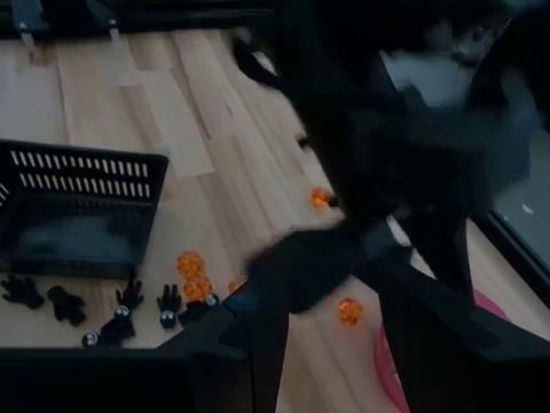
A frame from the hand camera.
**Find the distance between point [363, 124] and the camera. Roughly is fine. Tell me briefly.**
Somewhere near 176 mm.

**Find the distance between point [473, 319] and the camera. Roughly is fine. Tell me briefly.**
Approximately 65 mm.

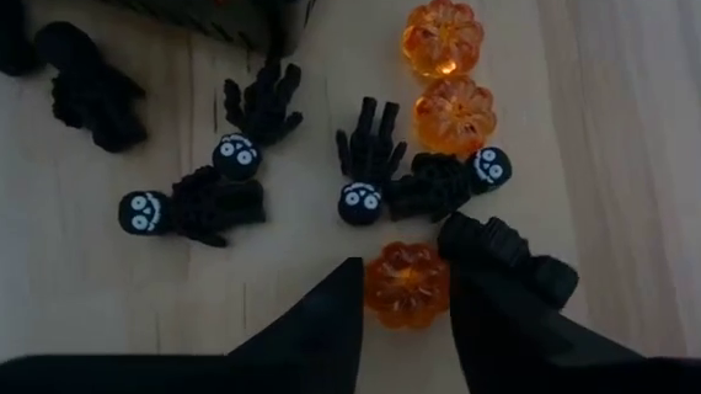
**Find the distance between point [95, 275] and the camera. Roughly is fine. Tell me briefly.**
Somewhere near 105 mm.

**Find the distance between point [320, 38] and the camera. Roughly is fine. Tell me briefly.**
Approximately 119 mm.

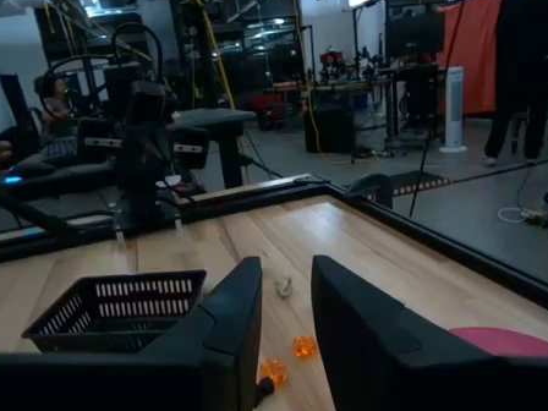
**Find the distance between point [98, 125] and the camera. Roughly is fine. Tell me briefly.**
Somewhere near 537 mm.

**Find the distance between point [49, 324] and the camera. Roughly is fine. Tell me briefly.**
Approximately 380 mm.

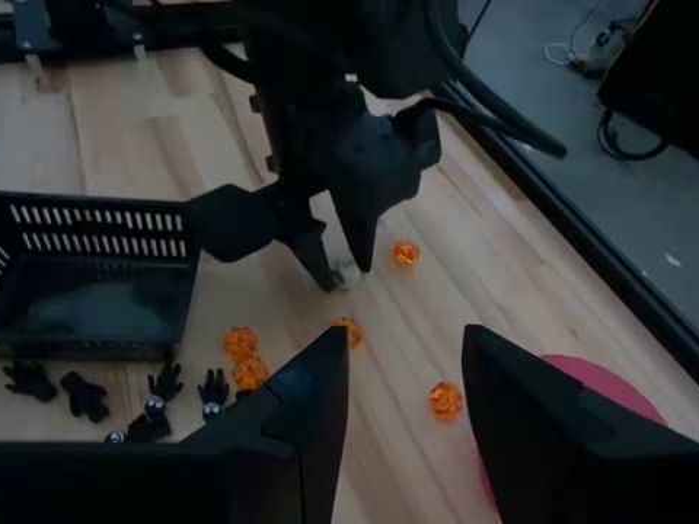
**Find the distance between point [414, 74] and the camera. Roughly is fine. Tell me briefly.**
Somewhere near 222 mm.

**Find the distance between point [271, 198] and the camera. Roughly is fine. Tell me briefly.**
Approximately 306 mm.

